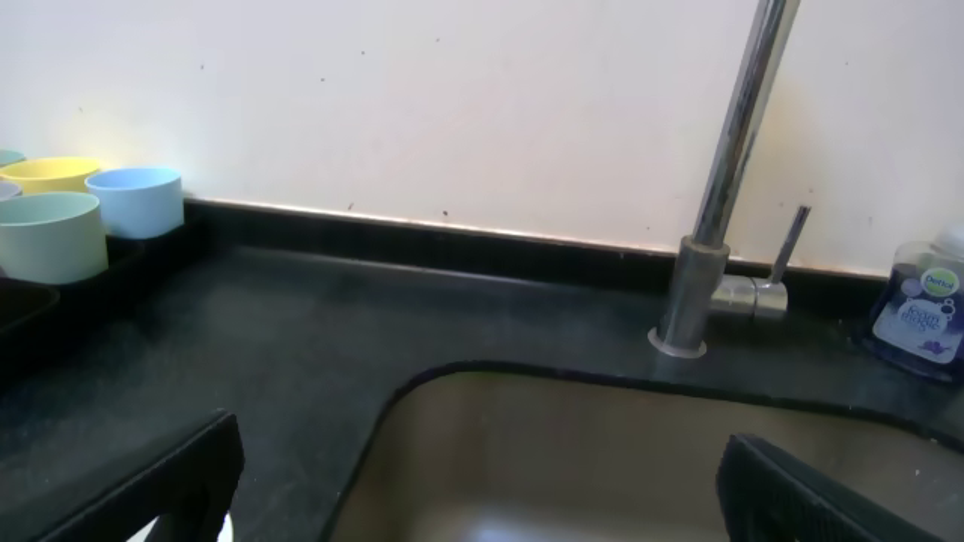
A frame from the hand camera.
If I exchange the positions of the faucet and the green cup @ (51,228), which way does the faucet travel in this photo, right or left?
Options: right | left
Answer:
left
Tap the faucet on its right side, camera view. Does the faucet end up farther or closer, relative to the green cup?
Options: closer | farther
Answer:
closer
